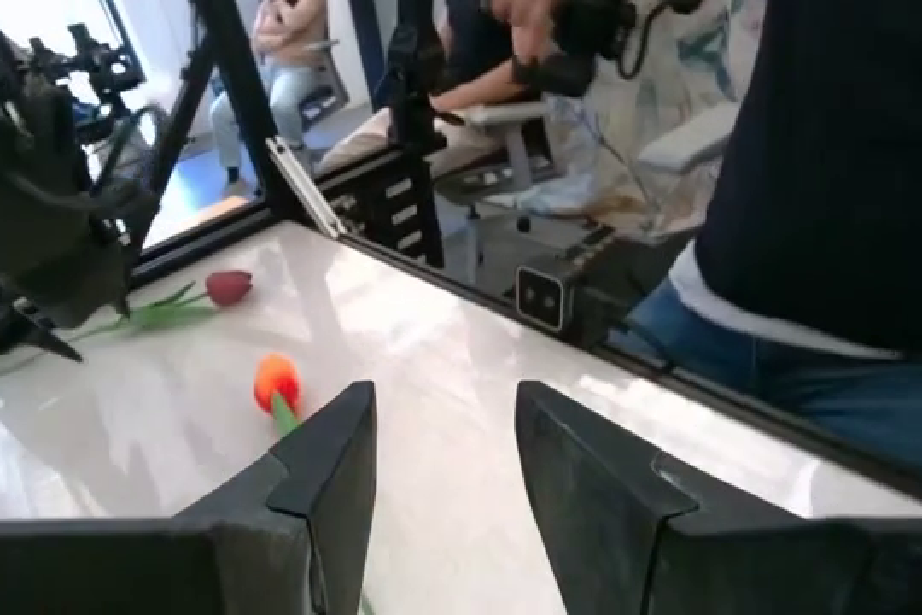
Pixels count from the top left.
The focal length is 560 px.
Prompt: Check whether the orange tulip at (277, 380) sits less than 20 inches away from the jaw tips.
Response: yep

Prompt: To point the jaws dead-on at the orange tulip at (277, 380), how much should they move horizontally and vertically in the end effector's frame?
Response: left by 3.7 inches, down by 4.9 inches

